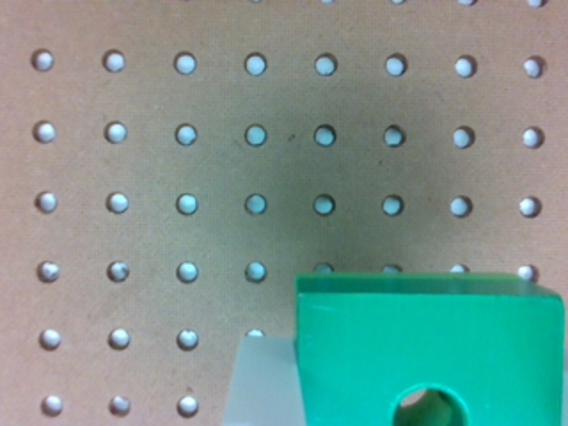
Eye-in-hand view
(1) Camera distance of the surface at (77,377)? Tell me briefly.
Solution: About 205 mm.
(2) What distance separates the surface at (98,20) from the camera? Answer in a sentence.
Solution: It's 195 mm away.
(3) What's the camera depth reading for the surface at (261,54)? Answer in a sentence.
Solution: It's 196 mm away.
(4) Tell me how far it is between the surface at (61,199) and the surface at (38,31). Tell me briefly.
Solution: Roughly 60 mm in a straight line.
